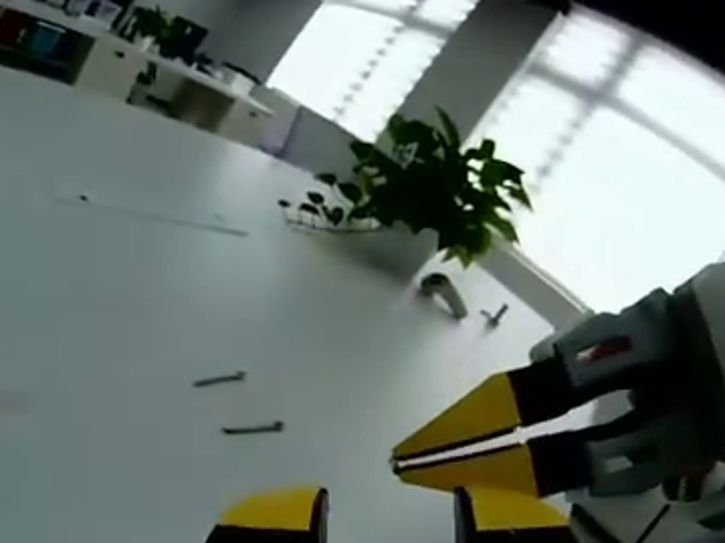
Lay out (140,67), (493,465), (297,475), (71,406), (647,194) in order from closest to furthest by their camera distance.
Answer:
(493,465)
(71,406)
(297,475)
(647,194)
(140,67)

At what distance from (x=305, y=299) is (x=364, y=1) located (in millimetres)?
3963

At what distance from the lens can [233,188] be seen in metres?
0.775

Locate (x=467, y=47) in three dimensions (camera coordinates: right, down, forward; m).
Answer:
(0.733, -1.636, 2.735)

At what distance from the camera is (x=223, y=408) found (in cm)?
28.7

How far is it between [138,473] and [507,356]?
81.9 cm

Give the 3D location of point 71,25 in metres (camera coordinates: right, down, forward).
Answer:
(-1.863, -1.604, 1.923)

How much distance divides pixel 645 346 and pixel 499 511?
102 mm

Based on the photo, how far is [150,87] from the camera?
369.6cm

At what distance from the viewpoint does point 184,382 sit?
0.285 meters

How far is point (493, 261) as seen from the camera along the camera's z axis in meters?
2.501

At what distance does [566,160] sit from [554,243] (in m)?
0.530

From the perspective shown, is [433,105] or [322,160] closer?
[322,160]

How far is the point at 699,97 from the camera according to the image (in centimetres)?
187.0

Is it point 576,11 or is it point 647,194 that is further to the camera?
point 576,11

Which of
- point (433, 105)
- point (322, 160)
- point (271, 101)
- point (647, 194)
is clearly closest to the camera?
point (322, 160)

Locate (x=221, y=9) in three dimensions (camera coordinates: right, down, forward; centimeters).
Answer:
(-178.7, -329.7, 441.9)

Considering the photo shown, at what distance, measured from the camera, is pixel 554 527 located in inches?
2.95

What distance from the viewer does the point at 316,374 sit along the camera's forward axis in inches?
15.71

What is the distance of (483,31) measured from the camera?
267.8cm

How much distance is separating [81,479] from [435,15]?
12.192 feet

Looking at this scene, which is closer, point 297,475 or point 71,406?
point 71,406

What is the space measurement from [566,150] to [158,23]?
2.926m
